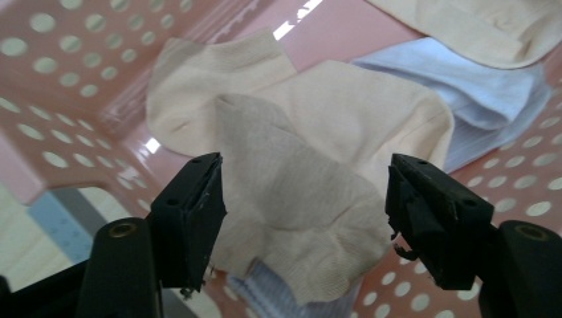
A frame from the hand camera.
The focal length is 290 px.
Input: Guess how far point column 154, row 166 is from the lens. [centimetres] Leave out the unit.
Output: 17.9
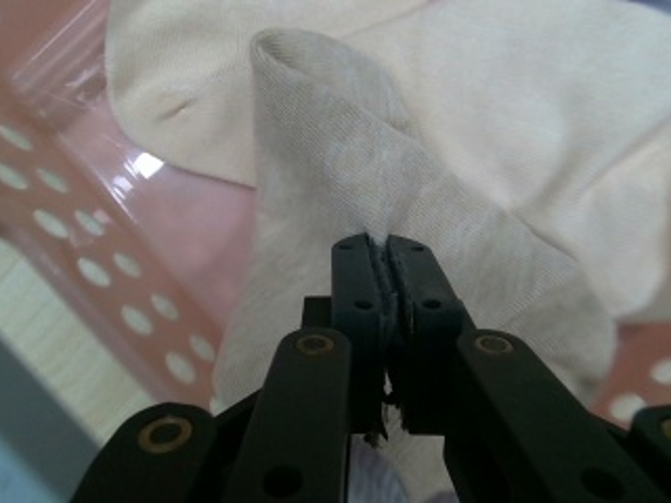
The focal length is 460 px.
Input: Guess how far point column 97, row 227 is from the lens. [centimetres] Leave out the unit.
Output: 12.4
